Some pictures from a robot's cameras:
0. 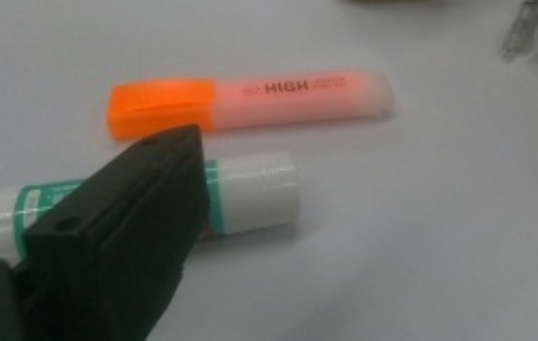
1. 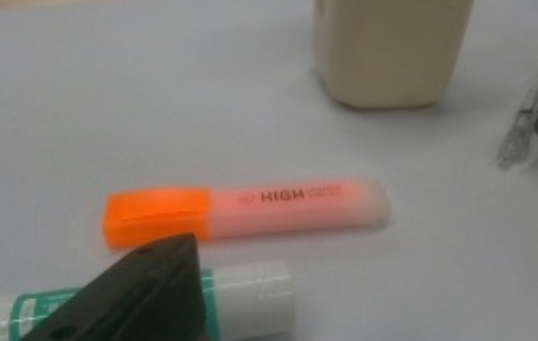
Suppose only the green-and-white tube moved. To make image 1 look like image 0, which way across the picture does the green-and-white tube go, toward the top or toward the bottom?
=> toward the top
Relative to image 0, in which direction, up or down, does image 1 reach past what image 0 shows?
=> up
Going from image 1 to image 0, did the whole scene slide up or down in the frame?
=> up
